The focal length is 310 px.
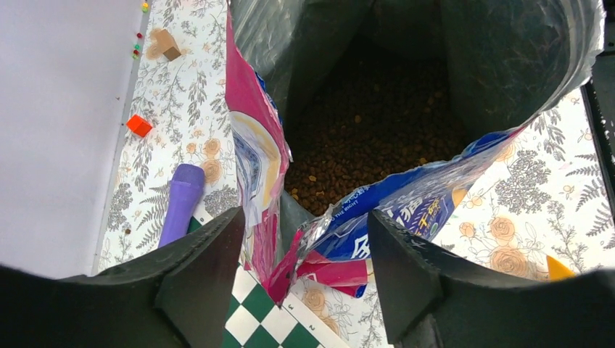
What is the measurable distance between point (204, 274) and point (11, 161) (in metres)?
0.477

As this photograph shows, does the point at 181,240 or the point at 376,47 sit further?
the point at 376,47

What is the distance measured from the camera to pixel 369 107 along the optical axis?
325 millimetres

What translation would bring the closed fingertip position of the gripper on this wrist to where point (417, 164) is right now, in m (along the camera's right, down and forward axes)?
(0.099, -0.030, 0.129)

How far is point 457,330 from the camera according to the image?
0.062m

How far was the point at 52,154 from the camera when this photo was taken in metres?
0.458

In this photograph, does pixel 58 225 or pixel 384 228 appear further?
pixel 58 225

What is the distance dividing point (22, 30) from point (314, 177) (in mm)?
464

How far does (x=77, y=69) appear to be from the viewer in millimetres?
504

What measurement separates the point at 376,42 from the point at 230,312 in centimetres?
38.5

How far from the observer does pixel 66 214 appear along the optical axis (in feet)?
1.549

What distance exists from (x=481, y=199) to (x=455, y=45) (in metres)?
0.236

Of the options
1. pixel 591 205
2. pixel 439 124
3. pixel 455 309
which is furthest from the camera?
pixel 591 205

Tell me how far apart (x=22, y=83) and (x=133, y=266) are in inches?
20.24

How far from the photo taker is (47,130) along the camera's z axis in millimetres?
452

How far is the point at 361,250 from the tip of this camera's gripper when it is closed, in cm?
5.7

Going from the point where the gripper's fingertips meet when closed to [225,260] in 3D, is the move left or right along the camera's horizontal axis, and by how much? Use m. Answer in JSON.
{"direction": "left", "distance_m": 0.030}

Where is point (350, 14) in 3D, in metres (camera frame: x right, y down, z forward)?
(0.034, -0.132, 0.252)

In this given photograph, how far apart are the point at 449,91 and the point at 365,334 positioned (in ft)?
0.965

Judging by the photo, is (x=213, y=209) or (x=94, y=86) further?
(x=94, y=86)

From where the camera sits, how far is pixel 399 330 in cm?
10.0

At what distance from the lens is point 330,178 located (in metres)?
0.320

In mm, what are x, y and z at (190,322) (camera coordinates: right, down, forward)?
(-33, 40, 85)

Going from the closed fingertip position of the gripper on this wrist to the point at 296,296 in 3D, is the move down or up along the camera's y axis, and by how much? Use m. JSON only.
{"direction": "down", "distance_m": 0.138}

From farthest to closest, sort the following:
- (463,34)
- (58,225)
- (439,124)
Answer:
(58,225) > (439,124) > (463,34)

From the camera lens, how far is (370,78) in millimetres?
332

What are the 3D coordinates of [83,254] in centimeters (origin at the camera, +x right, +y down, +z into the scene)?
(-36.2, 12.3, 49.4)
